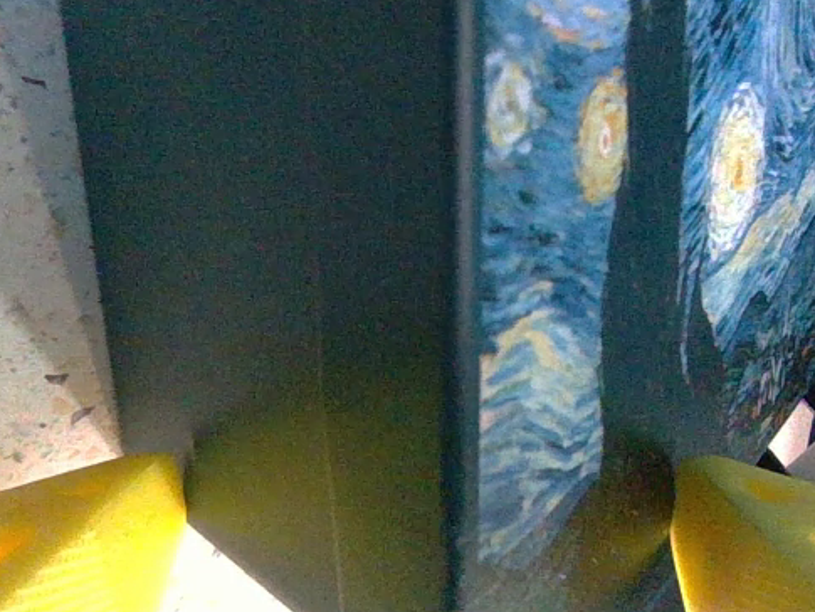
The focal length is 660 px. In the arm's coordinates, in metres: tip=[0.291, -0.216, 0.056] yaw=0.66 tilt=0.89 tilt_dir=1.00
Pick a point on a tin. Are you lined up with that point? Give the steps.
Tin: at (294, 184)
Going straight down, the gripper lands at: (420, 490)
Error right in the image ≈ -0.027 m
Error up in the image ≈ 0.046 m
Image right, in the arm's axes = (cos(yaw), sin(yaw)) = (cos(0.66), sin(0.66)) = (0.790, 0.613)
Image up, in the arm's axes = (-sin(yaw), cos(yaw)) = (-0.613, 0.790)
Move = error right × image right + error up × image up = -0.027 × (0.790, 0.613) + 0.046 × (-0.613, 0.790) = (-0.050, 0.020) m
Target = tip + move = (0.291, -0.216) + (-0.050, 0.020) = (0.241, -0.196) m
Distance to move = √((-0.050)² + 0.020²) = 0.054 m
Lined up (within 0.02 m)? 0.054 ≥ 0.02, so no
